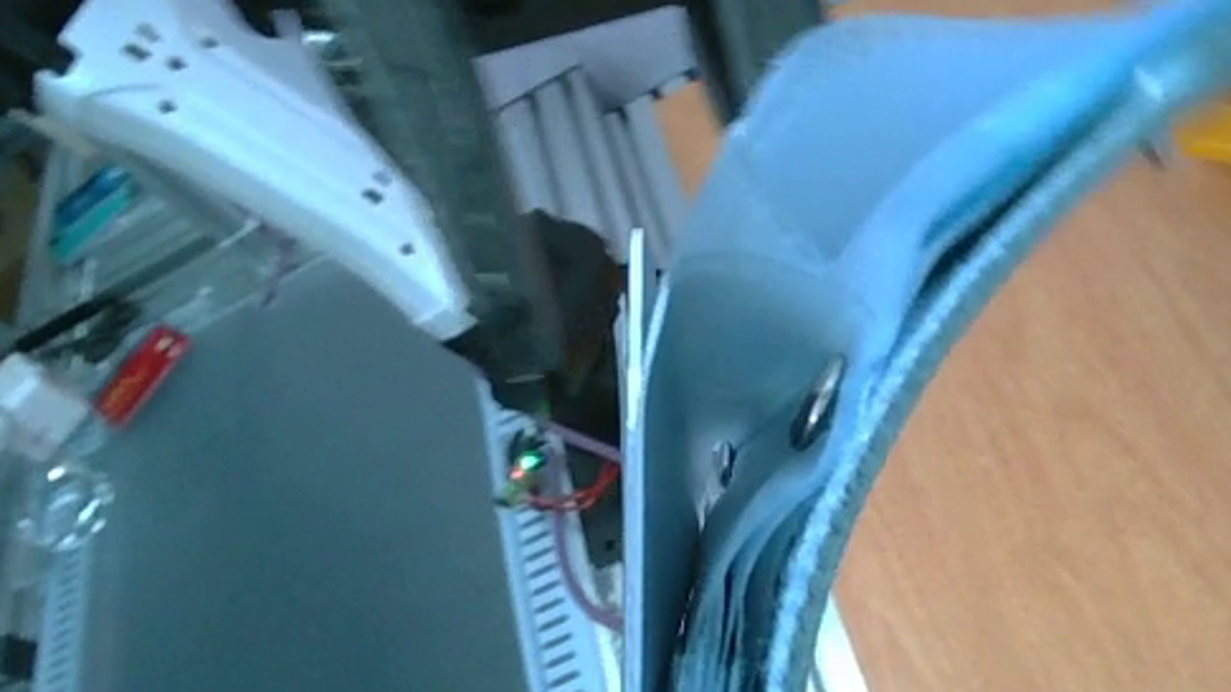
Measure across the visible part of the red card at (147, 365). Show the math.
Physical size ≈ 8.8 cm
Endpoints: (104, 419), (176, 330)
Size in the image = √((176 − 104)² + (419 − 330)²) = 114 px
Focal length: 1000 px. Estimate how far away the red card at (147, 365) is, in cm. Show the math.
Distance = focal length × physical size ÷ size in the image = 1000 × 8.8 ÷ 114 = 77.2 cm
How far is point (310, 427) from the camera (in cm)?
69.9
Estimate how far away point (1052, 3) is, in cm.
62.3
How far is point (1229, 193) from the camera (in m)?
0.52
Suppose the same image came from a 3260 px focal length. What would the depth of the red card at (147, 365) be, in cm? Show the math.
Distance = focal length × physical size ÷ size in the image = 3260 × 8.8 ÷ 114 = 251.6 cm
